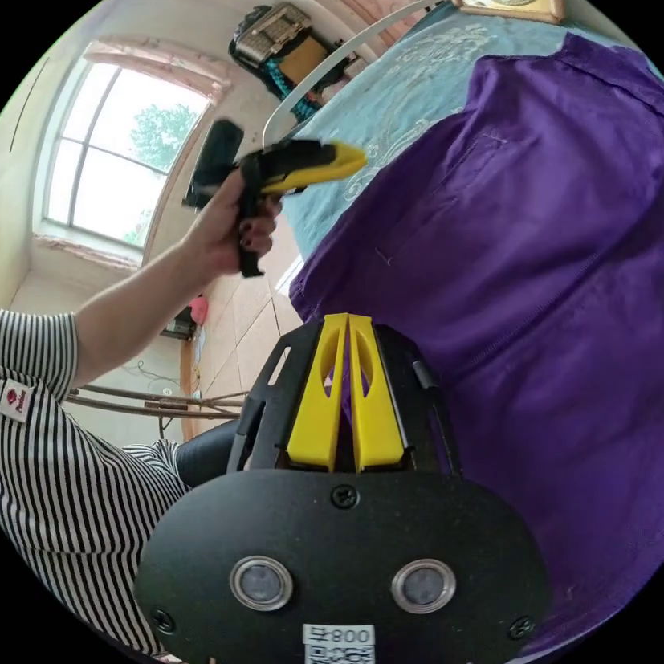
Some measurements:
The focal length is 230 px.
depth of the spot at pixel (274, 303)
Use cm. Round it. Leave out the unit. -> 182
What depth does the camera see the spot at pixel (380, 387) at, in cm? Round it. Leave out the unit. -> 8
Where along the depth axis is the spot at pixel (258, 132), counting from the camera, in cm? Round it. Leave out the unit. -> 213
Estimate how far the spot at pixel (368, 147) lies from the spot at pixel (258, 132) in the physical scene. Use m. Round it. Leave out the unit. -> 3.03
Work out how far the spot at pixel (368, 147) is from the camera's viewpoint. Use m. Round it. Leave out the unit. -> 0.33
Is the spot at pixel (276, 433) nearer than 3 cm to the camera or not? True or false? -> false
